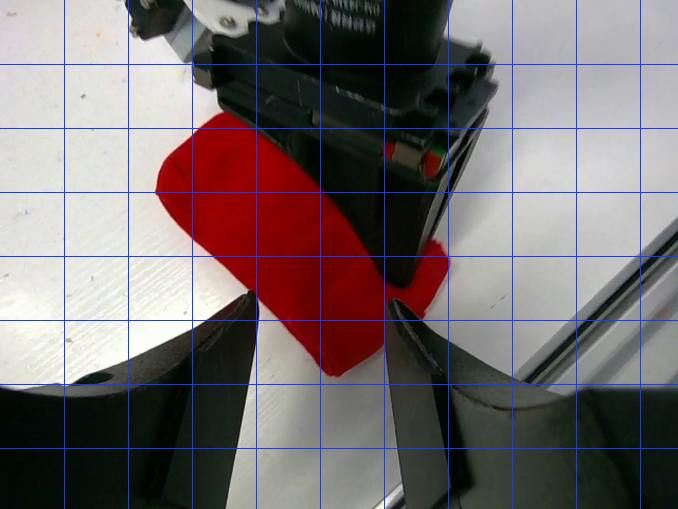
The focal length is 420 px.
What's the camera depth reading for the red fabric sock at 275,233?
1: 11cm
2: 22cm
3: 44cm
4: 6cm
2

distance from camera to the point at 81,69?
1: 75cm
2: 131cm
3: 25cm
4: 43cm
3

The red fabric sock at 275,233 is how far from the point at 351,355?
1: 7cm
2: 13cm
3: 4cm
1

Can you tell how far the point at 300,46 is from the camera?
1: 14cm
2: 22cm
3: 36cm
1

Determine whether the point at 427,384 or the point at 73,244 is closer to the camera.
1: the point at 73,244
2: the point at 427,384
2

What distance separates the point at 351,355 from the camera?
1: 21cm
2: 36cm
1

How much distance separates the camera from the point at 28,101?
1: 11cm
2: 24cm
2

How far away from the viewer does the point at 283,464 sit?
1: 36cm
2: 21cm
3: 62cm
2

